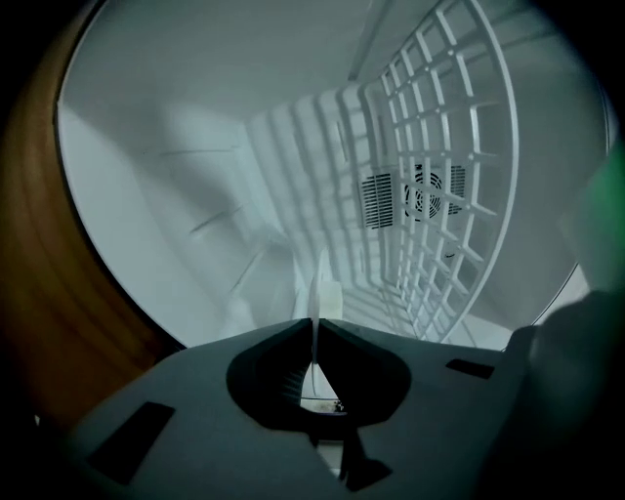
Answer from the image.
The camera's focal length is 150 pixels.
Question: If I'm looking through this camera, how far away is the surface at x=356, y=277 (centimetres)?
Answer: 30.8

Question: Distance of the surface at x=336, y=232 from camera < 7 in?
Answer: Nope

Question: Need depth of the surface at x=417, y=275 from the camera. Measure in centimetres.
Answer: 18.6

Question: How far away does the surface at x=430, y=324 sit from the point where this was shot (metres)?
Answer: 0.154

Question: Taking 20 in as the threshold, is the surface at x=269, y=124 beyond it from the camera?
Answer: Nope

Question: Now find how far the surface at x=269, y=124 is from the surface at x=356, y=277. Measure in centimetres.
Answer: 31.7

